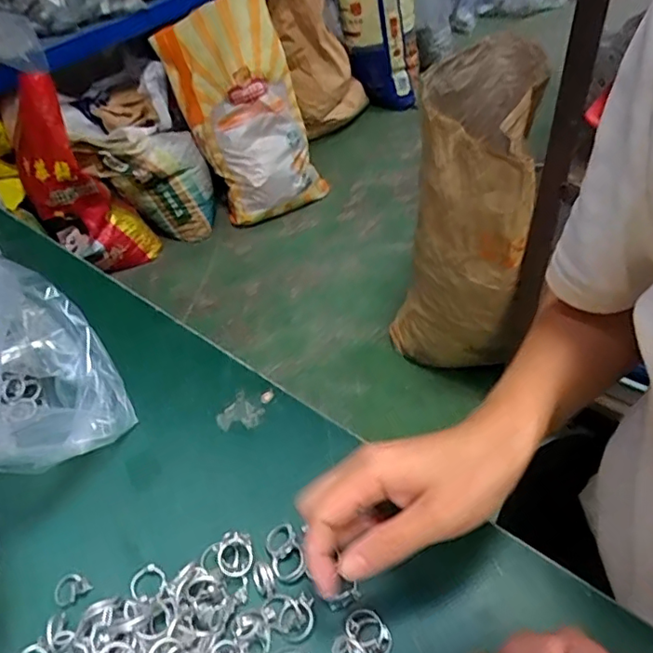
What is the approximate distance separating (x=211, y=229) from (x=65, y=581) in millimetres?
1644

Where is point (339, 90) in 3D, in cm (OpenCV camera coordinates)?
(4.8, -90.7, 215.4)

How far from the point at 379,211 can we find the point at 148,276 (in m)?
0.779

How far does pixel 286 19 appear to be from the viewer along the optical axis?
184.6 cm

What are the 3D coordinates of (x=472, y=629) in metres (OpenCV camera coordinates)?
(0.081, 0.168, 0.311)

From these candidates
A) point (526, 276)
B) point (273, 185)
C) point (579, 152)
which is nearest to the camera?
point (579, 152)

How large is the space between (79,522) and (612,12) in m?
0.754

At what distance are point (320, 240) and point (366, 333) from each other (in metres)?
0.464

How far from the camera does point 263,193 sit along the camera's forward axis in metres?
1.809

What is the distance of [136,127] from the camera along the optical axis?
1.735m

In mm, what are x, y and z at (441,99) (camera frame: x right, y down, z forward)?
(218, -431, 1064)

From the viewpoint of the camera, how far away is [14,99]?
155.4 cm

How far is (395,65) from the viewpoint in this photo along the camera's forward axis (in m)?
2.215

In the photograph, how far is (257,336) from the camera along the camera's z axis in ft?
4.997

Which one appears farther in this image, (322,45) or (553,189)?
(322,45)

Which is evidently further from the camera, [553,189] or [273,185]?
[273,185]

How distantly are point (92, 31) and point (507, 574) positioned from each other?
1.752m

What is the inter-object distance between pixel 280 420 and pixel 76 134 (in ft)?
5.070

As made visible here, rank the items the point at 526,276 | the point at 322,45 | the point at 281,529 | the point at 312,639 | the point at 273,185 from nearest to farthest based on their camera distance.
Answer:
the point at 312,639, the point at 281,529, the point at 526,276, the point at 273,185, the point at 322,45

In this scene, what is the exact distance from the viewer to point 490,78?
43.40 inches

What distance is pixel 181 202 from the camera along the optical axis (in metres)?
1.799

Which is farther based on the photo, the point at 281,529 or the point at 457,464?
the point at 281,529

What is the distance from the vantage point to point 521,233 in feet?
2.921
